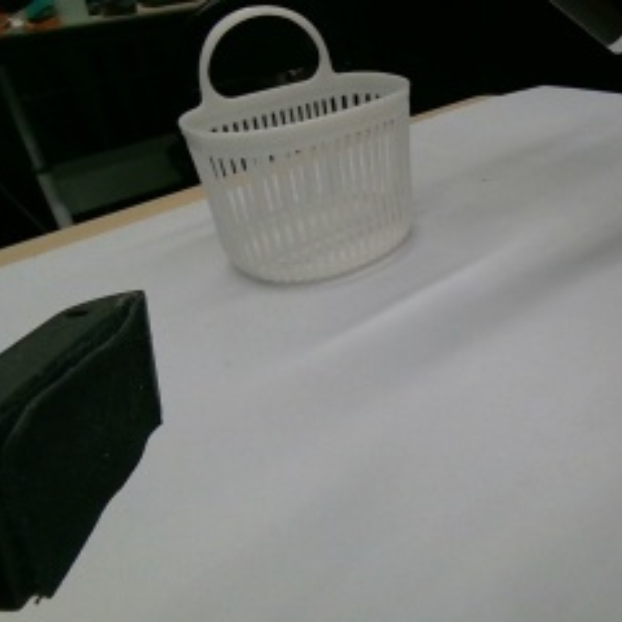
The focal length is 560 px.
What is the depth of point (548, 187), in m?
0.432
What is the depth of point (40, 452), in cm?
6.5
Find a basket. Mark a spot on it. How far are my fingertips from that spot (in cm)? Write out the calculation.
Where the fingertips would meet: pixel (439, 321), depth ≈ 11.2 cm
Basket: pixel (299, 146), depth ≈ 29.0 cm
Ahead = object depth - fingertip depth = 29.0 - 11.2 = 17.8 cm
Right of the fingertips ≈ -5.6 cm
Down from the fingertips ≈ -8.7 cm
Distance = √(ahead² + right² + down²) = √(17.8² + (-5.6)² + (-8.7)²) = 20.6 cm
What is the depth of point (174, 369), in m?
0.280
